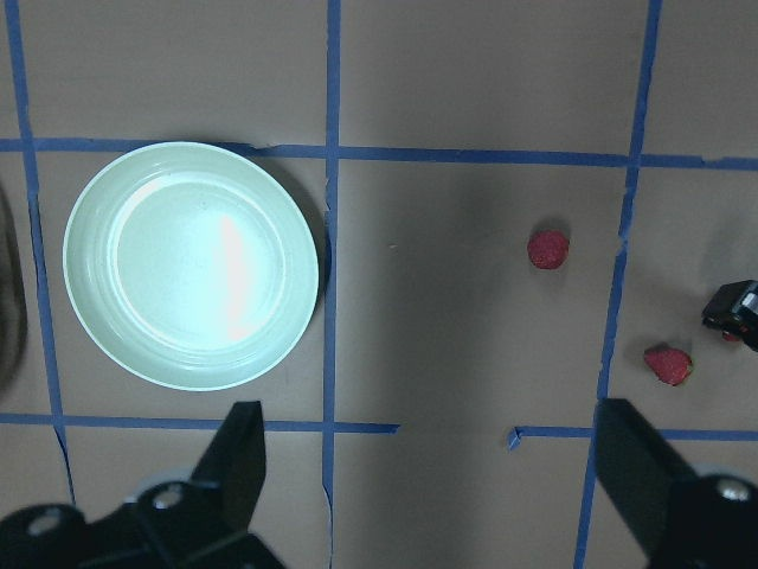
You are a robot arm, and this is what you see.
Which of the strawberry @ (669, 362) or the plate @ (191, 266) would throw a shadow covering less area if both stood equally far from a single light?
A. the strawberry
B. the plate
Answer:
A
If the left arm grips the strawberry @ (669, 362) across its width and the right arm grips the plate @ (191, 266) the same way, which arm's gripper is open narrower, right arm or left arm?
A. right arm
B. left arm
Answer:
B
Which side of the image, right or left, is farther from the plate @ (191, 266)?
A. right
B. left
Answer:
A
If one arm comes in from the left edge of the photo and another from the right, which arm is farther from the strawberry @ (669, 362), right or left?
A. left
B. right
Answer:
A
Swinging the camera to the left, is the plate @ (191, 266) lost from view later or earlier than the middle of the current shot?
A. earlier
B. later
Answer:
B
